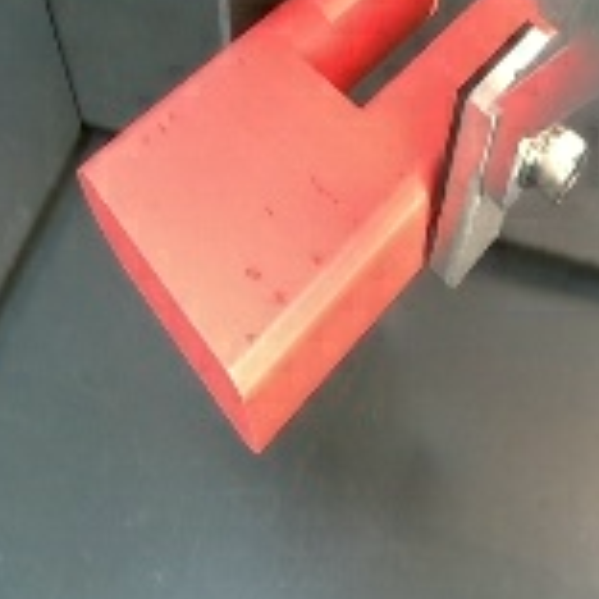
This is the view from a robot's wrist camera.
Which is closer to the camera if you compare the spot at pixel (140, 309) and the spot at pixel (405, 117)? Tell me briefly. Answer: The spot at pixel (405, 117).
Tell me how far into the scene the spot at pixel (351, 535) sits, measured from the camera. Measure in mm. Tell me briefly. Answer: Estimated at 214 mm.
distance camera the spot at pixel (255, 527)
Measure in mm. Tell me briefly. Answer: 218 mm, roughly.
How far back from the lens is the spot at pixel (286, 305) (mm)? Tell me briefly. Answer: Roughly 121 mm.
Find the distance between the spot at pixel (478, 378) and the camera. Measure in mm. Answer in a sentence. Answer: The spot at pixel (478, 378) sits about 235 mm away.
Is the spot at pixel (67, 40) at less than 400 mm from the camera? True or false? Answer: True
The spot at pixel (286, 305) from the spot at pixel (351, 535), distance (mm)? Tell me briefly. Answer: Close to 114 mm.
Compute the norm of the vector from the spot at pixel (255, 527) to the spot at pixel (405, 117). Measure in mm. Tell me briefly. Answer: ~127 mm
